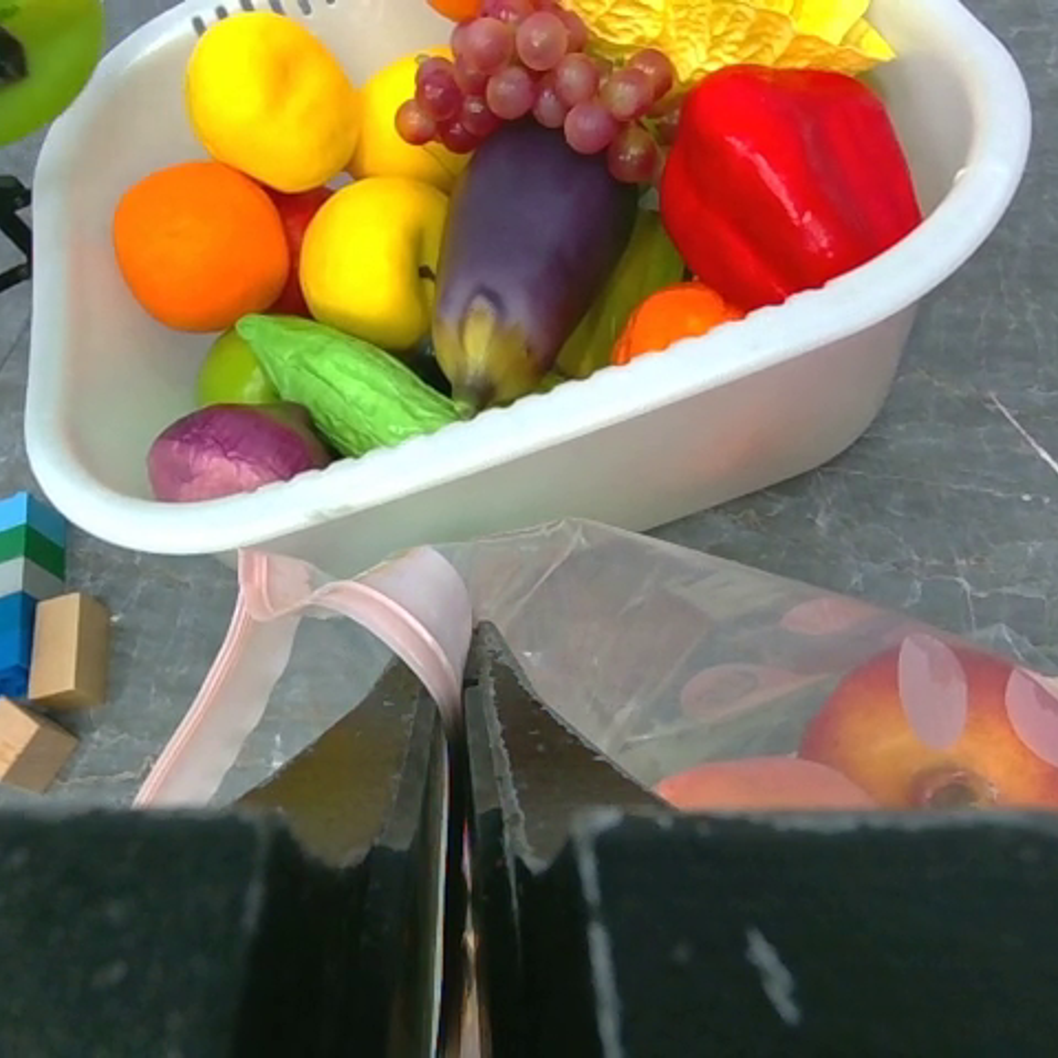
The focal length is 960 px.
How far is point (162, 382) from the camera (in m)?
0.422
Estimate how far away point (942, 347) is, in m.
0.410
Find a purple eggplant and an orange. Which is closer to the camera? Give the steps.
Purple eggplant: at (541, 210), depth ≈ 35.2 cm
Orange: at (197, 230), depth ≈ 39.7 cm
Depths: 35.2 < 39.7
Closer to the camera: purple eggplant
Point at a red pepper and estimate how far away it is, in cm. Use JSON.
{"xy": [787, 188], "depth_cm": 29.1}
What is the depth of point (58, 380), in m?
0.351
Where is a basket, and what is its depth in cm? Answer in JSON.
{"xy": [691, 428], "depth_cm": 31.1}
